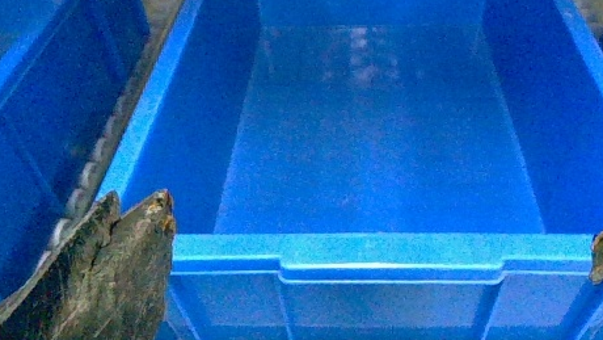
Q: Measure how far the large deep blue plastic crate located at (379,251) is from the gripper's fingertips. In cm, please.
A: 20.5
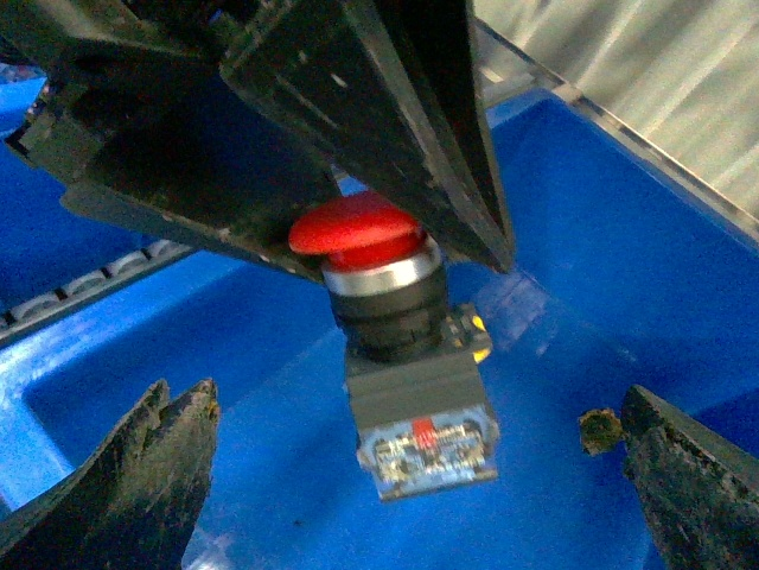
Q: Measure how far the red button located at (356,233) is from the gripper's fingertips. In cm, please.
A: 3.7
